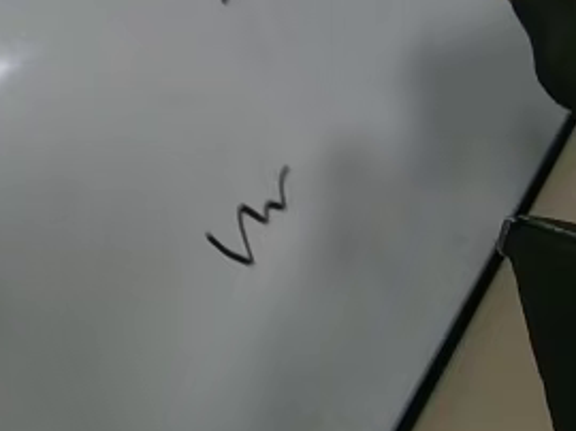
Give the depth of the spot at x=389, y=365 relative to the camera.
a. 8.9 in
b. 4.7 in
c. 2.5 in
a.
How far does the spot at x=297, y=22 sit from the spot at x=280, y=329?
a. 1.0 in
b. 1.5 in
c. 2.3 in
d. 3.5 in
d.
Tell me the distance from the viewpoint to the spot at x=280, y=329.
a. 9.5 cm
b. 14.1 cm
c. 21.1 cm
c.
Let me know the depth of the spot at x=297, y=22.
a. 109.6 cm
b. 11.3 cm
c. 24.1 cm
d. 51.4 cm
c.
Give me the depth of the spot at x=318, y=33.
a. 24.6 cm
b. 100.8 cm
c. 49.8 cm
a.
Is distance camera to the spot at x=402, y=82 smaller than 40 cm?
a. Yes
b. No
a.
